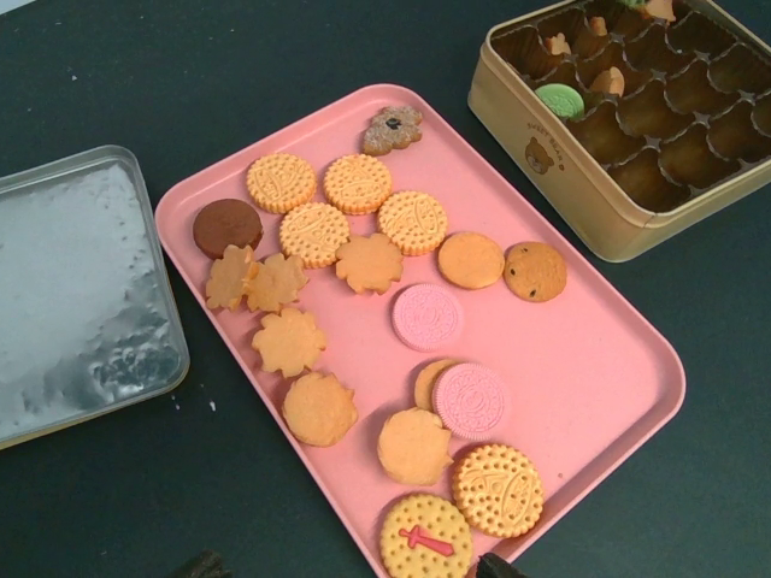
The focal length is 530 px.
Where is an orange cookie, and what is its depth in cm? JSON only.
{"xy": [369, 265], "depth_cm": 33.2}
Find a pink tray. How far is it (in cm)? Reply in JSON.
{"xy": [588, 364], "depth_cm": 31.9}
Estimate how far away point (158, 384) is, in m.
0.307
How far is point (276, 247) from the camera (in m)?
0.348
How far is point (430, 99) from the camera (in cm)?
41.3
